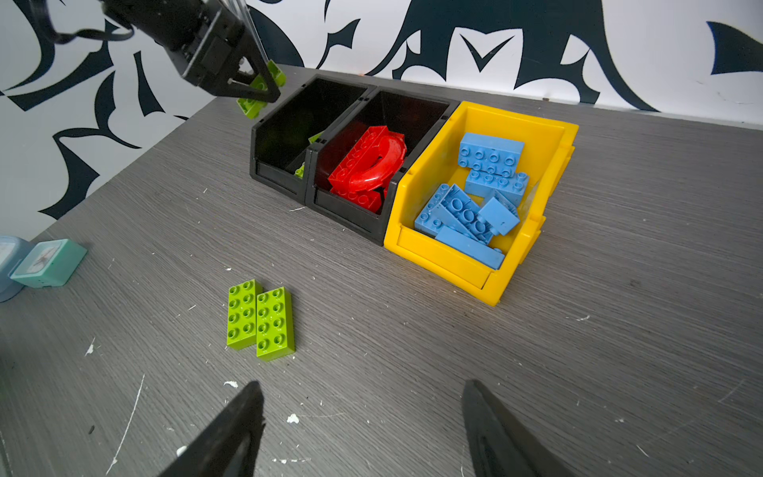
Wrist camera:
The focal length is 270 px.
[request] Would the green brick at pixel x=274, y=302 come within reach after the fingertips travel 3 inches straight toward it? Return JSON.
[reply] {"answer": false}
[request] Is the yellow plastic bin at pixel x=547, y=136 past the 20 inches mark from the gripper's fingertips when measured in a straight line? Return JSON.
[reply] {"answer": false}
